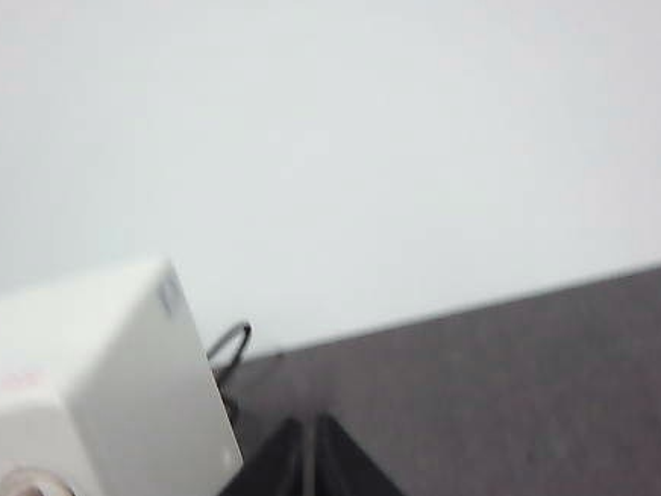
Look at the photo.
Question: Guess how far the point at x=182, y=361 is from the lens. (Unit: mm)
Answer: 443 mm or so.

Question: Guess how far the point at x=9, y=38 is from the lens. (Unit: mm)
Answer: 677 mm or so.

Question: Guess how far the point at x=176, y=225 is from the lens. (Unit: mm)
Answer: 733 mm or so.

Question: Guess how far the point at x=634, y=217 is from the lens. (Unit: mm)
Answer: 720 mm or so.

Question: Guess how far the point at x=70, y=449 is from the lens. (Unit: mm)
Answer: 293 mm or so.

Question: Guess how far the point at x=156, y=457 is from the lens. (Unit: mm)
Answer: 363 mm or so.

